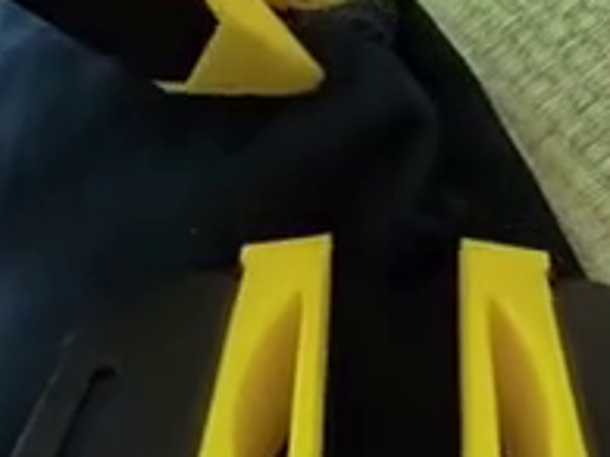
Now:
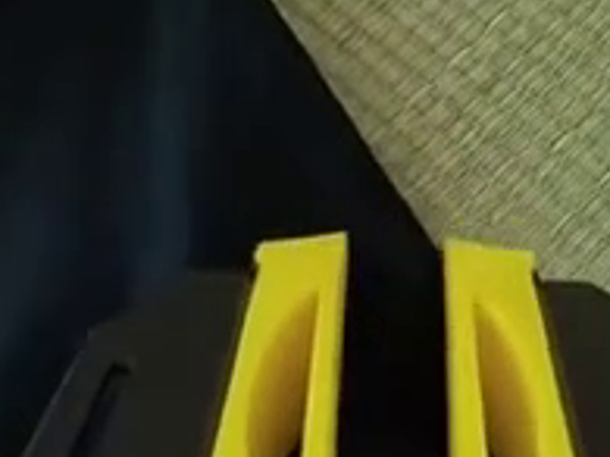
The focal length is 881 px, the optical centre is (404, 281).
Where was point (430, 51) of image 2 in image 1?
out of view
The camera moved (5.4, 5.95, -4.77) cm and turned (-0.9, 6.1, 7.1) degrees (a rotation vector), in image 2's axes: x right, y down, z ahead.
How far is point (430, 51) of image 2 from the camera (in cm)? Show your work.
Match in image 1: out of view, so can't triangulate
Depth ≈ 28.2 cm
